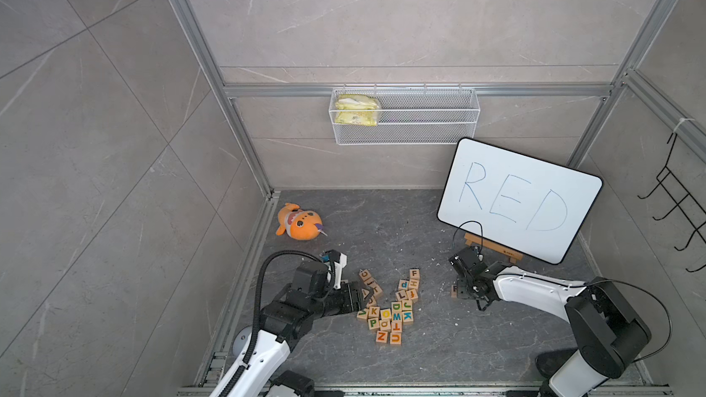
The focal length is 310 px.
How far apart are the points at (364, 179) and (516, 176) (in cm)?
59.4
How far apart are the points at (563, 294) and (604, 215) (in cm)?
73.7
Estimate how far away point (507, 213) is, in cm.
95.4
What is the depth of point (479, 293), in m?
0.69
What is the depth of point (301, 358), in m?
0.83
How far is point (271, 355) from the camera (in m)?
0.49
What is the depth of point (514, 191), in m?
0.93
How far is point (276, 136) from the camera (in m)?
1.09
